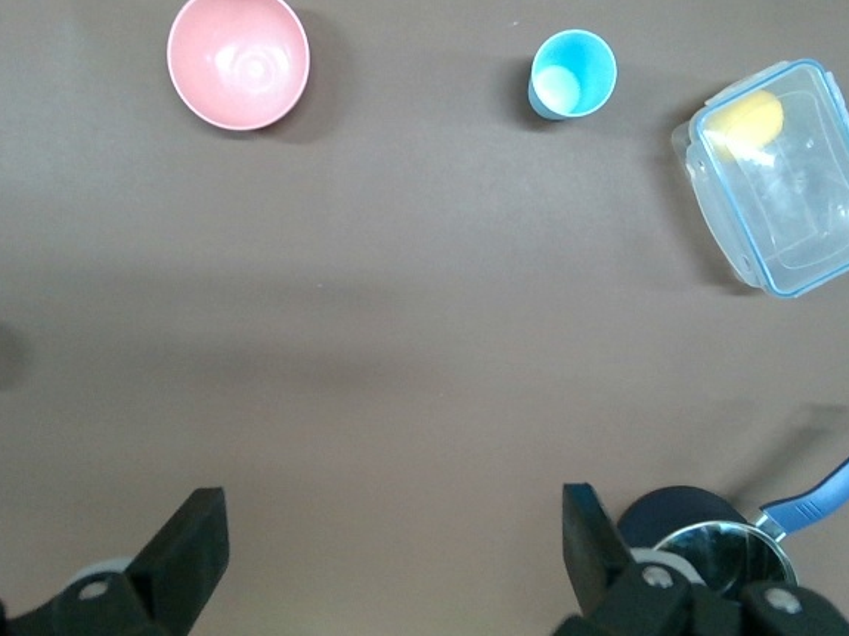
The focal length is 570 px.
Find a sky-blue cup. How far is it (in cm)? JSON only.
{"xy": [573, 74], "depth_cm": 57.6}
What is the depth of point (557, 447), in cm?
63.5
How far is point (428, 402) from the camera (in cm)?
62.8
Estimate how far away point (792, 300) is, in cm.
61.4
